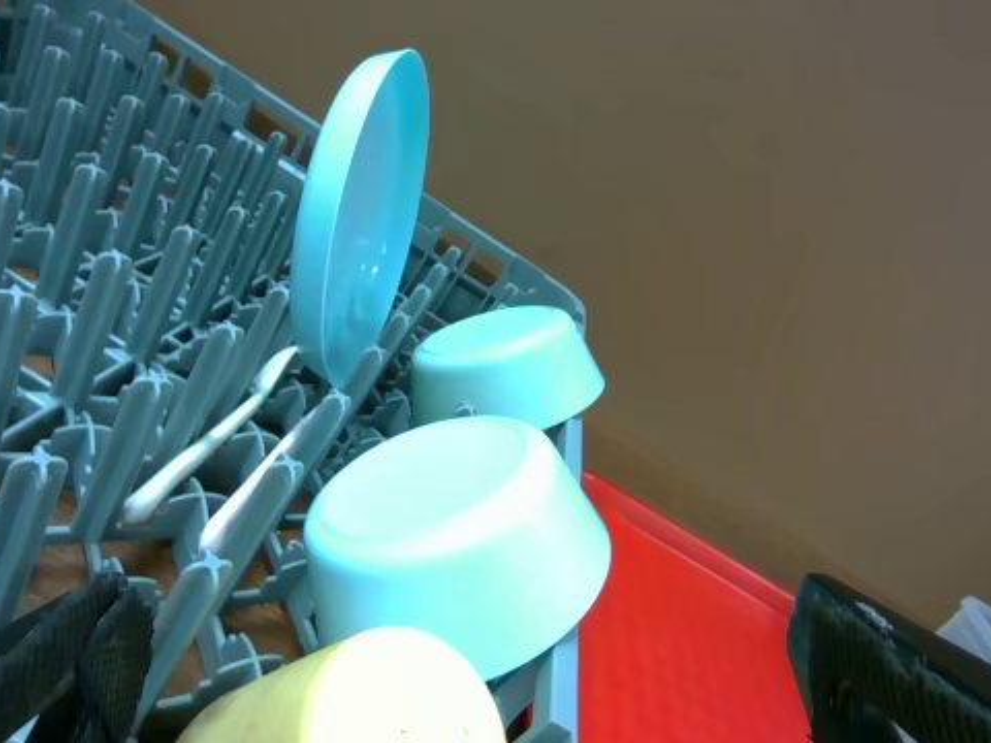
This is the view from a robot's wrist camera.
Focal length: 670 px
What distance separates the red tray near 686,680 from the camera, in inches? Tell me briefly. The red tray near 686,680 has a depth from the camera of 15.7 in.
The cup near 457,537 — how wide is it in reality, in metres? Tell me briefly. The real-world width of the cup near 457,537 is close to 0.102 m.
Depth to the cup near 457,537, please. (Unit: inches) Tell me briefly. The estimated depth of the cup near 457,537 from the camera is 8.4 in.
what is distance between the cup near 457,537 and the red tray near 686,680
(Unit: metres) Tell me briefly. Straight-line distance, the cup near 457,537 to the red tray near 686,680: 0.262 m.
